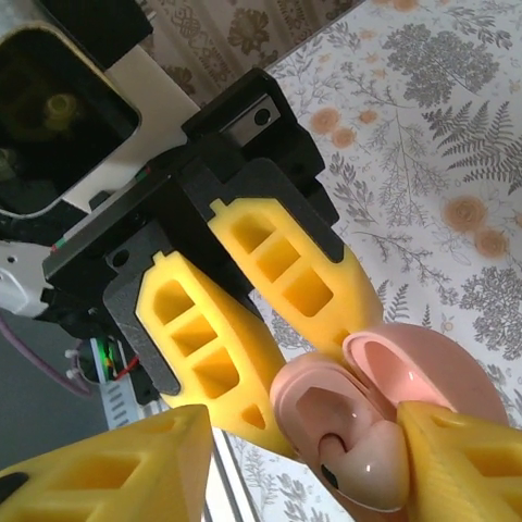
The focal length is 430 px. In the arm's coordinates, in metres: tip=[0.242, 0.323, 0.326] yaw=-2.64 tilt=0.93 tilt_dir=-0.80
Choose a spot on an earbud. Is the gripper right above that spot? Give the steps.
Earbud: at (369, 472)
Spot straight below the gripper: (304, 422)
Error right in the picture: about 0.013 m
Error up in the picture: about -0.011 m
Picture right, in the arm's axes = (cos(yaw), sin(yaw)) = (cos(-2.64), sin(-2.64)) = (-0.877, -0.481)
Picture up, in the arm's axes = (-sin(yaw), cos(yaw)) = (0.481, -0.877)
Move = error right * picture right + error up * picture up = 0.013 * (-0.877, -0.481) + (-0.011) * (0.481, -0.877) = (-0.017, 0.003) m
Goal = tip + move = (0.242, 0.323) + (-0.017, 0.003) = (0.225, 0.326) m
Distance to move = sqrt((-0.017)^2 + 0.003^2) = 0.017 m
Lined up (within 0.02 m)? 0.017 < 0.02, so yes
